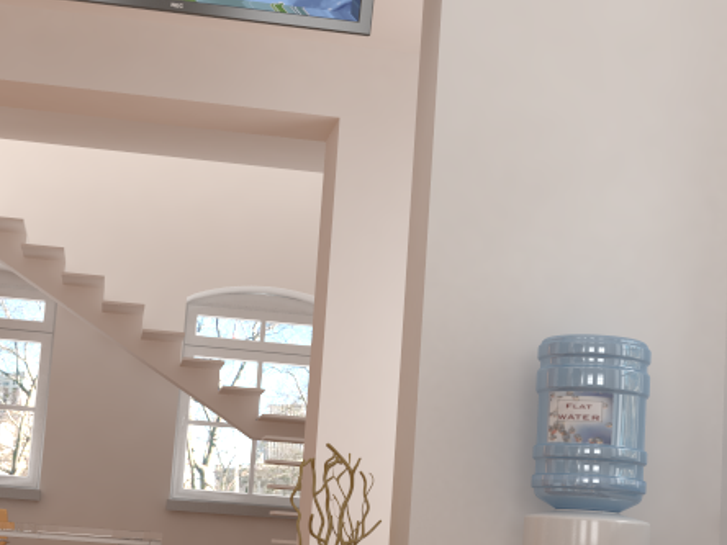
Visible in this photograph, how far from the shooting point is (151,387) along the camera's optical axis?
1124 centimetres

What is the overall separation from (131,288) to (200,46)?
401 centimetres

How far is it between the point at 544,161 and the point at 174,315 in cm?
649

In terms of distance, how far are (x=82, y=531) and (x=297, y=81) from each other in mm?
3240

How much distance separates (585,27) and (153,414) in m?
6.62

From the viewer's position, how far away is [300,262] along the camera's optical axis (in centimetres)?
1161

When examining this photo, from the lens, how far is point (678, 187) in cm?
535

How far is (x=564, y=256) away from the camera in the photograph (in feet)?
17.2

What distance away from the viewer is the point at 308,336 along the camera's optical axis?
1366 centimetres

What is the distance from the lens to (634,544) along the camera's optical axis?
15.2 feet

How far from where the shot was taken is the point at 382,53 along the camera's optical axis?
7.84 m

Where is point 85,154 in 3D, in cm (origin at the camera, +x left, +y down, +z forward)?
(219, -93, 1146)

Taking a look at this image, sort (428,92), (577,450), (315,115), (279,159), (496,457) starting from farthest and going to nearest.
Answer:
(279,159)
(315,115)
(428,92)
(496,457)
(577,450)

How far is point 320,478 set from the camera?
739 centimetres

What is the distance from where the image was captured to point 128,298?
11319mm

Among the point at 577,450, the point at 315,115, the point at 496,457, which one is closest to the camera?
the point at 577,450

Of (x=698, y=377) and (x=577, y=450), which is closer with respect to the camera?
(x=577, y=450)

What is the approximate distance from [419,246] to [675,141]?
1.02 m

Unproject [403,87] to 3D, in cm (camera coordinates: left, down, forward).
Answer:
(-21, -99, 783)

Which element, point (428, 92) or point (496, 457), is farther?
point (428, 92)

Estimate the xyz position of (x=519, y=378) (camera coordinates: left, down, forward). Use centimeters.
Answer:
(-55, 38, 512)

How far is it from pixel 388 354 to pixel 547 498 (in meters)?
2.86

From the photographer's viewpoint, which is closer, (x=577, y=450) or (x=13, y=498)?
(x=577, y=450)
